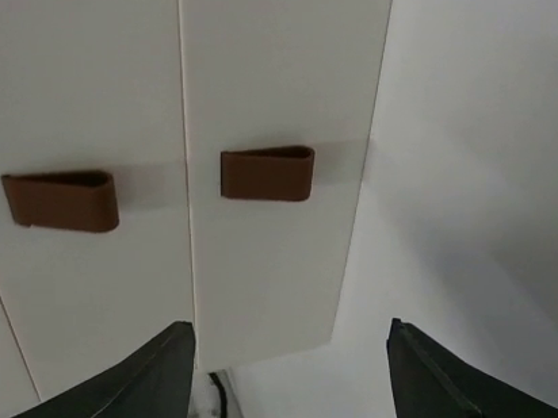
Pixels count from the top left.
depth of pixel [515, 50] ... 139 millimetres.
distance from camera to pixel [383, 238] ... 219 millimetres.
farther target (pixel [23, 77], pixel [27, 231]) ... Pixel [27, 231].
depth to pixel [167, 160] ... 193 millimetres.
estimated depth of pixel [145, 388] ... 98 millimetres.
